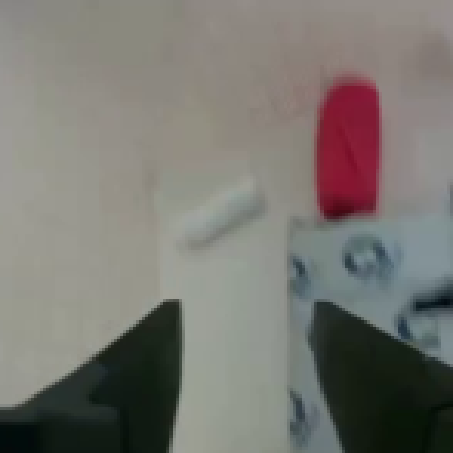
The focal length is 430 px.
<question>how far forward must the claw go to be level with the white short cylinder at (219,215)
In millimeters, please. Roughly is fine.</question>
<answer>244</answer>
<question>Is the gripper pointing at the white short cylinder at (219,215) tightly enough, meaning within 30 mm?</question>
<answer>no</answer>
